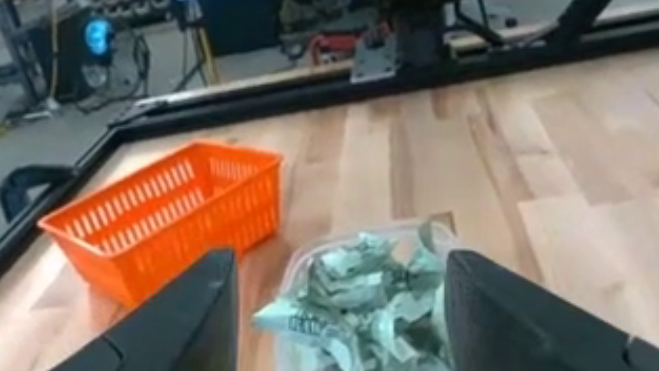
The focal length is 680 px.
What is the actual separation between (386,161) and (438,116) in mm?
67

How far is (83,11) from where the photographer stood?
3.506 meters

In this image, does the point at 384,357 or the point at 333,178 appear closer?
the point at 384,357

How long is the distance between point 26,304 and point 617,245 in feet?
1.129

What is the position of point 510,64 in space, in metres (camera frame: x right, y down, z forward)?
(0.155, -0.105, 0.596)

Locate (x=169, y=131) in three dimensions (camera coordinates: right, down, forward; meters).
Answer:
(-0.161, -0.054, 0.672)

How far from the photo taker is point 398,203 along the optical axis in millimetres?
419

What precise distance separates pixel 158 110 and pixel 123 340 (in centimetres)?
65.6

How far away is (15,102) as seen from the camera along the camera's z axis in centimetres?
391.4

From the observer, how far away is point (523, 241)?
1.171 ft

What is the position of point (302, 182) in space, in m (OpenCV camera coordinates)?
(-0.020, -0.002, 0.473)

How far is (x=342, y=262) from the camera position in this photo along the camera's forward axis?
29.9 cm

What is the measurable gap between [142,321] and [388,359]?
0.690 feet

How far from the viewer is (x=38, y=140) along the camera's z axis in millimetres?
3426

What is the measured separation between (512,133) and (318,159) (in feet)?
0.445

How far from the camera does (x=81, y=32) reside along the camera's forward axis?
354.8 cm

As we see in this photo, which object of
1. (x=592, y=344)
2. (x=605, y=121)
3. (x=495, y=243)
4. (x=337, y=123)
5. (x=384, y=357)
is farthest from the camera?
(x=337, y=123)

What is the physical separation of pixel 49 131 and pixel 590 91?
11.287ft

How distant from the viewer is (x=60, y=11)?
11.499ft

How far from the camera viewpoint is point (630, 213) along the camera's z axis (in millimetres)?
355

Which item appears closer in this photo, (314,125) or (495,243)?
(495,243)

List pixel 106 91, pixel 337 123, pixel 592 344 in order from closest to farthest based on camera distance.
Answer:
pixel 592 344 → pixel 337 123 → pixel 106 91

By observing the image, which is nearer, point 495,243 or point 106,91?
point 495,243
